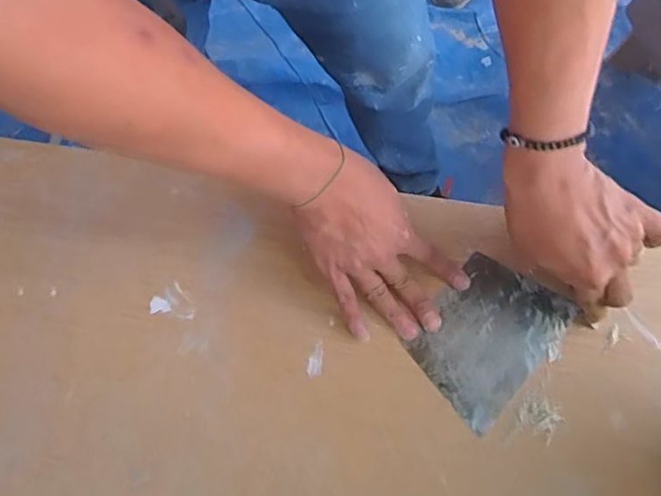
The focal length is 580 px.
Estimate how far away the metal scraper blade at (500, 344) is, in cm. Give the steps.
Edges: (570, 301), (470, 429)
Actual span ≈ 14.0 cm
Span in the image = √((570 - 470)² + (429 - 301)²) = 162 px
Depth = focal length × actual span / span in the image = 580 × 14.0 / 162 = 50.1 cm
